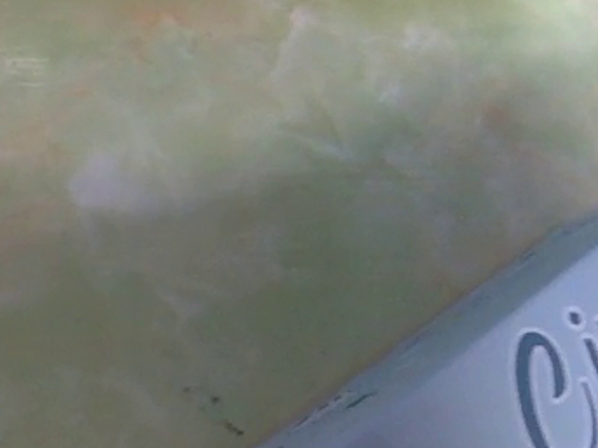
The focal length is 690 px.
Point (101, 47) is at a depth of 0.188 meters.
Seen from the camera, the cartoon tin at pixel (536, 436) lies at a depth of 0.104 meters.
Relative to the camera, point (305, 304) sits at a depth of 0.183 meters.
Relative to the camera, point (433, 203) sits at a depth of 0.211 meters.
